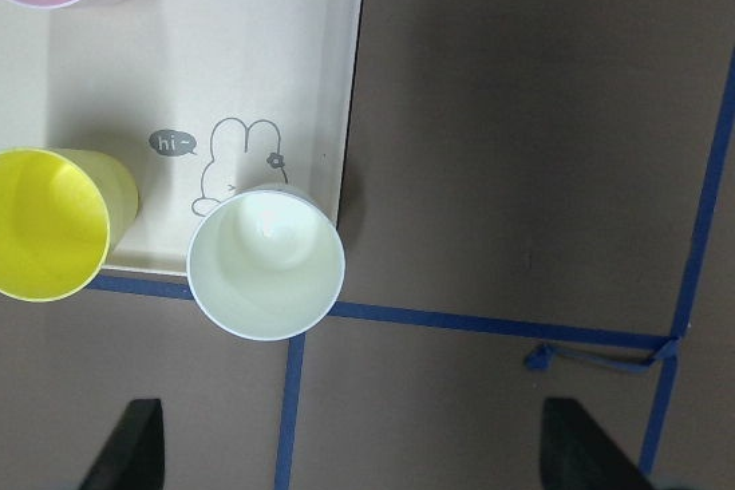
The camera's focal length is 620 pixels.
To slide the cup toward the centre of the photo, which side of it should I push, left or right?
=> left
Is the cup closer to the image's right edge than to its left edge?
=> no
